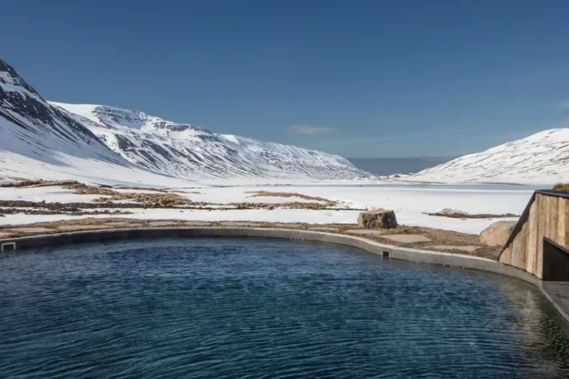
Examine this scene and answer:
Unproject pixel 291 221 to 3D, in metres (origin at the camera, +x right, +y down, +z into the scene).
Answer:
(0.57, 2.37, 38.65)

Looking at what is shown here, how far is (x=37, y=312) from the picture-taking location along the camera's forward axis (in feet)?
51.4

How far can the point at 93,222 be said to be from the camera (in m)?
36.2

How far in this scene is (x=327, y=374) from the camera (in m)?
10.7

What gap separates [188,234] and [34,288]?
13.6 meters

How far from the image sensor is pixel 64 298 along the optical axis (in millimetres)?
17386

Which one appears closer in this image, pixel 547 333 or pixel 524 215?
pixel 547 333

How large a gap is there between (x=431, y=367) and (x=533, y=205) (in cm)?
998

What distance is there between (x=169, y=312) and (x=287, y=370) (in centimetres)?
565

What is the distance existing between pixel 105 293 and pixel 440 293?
11289 mm

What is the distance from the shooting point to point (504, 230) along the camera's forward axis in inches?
978

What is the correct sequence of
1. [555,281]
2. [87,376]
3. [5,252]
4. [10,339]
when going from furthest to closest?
[5,252] > [555,281] > [10,339] > [87,376]

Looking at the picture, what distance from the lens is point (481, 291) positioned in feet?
57.6

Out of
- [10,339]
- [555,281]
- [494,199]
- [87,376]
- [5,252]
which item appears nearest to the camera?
[87,376]

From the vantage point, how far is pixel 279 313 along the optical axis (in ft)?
49.6

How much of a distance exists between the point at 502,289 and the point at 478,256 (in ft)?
12.4

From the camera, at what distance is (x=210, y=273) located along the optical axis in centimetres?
2110

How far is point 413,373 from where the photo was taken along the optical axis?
35.3 ft

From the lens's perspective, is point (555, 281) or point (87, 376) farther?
point (555, 281)

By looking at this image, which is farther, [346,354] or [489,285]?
[489,285]

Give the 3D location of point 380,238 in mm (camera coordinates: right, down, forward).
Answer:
(5129, 2599, 27406)

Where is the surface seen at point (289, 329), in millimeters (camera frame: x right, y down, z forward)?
(141, 3647, 13606)

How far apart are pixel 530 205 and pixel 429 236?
31.0ft
